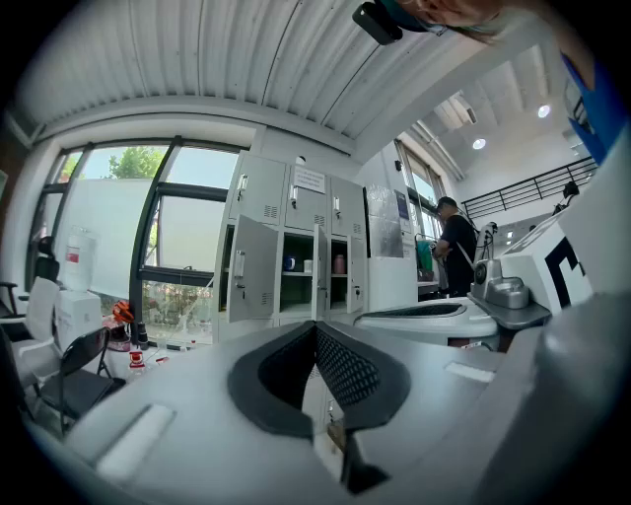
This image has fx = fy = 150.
Can you tell how far the blue cup located at (288, 263) is from the camera?
Answer: 33.0 inches
Would you say the point at (220, 248) is behind the point at (443, 191), depth-wise, from the camera's view? (yes/no)
Answer: no
Quick one: how much further out is the point at (364, 221) than the point at (359, 300)?
Answer: 10.5 inches
